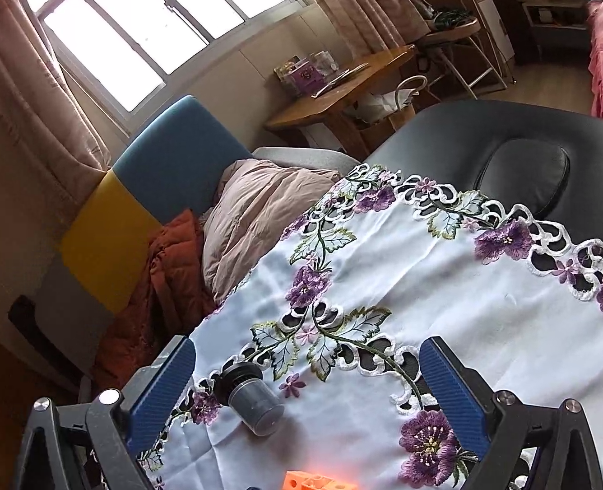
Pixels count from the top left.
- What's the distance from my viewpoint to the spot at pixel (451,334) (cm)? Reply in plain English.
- The estimated depth of the spot at pixel (451,334) from the camera is 19.2 centimeters.
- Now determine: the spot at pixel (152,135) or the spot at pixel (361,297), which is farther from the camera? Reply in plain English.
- Of the spot at pixel (152,135) and the spot at pixel (361,297), the one with the larger depth is the spot at pixel (152,135).
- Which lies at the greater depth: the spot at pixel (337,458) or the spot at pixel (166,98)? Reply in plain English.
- As for the spot at pixel (337,458) and the spot at pixel (166,98), the farther away is the spot at pixel (166,98).
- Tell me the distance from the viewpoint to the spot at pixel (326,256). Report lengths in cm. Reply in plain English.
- The spot at pixel (326,256) lies at roughly 35.2 centimeters from the camera.
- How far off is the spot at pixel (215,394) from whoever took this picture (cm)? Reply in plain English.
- The z-distance from the camera to the spot at pixel (215,394) is 24.3 centimeters.
